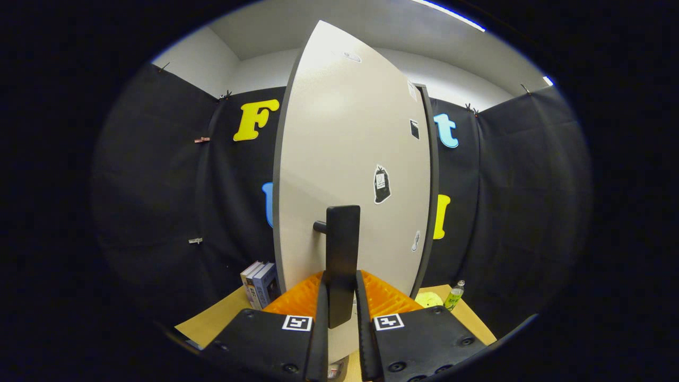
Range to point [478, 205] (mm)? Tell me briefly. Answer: It's 889 mm away.
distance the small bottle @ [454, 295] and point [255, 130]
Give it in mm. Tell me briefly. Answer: It's about 1300 mm.
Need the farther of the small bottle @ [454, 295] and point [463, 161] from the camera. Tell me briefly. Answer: I'd go with point [463, 161].
